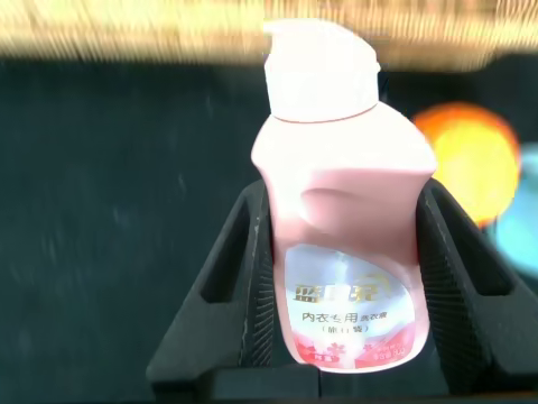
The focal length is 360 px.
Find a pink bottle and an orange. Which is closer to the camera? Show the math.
Pink bottle: pixel (343, 157), depth: about 9.1 cm
Orange: pixel (470, 135), depth: about 19.7 cm
Depths: 9.1 < 19.7
Closer: pink bottle
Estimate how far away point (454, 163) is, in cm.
19.6
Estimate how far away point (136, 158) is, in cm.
22.0
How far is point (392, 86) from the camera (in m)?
0.250
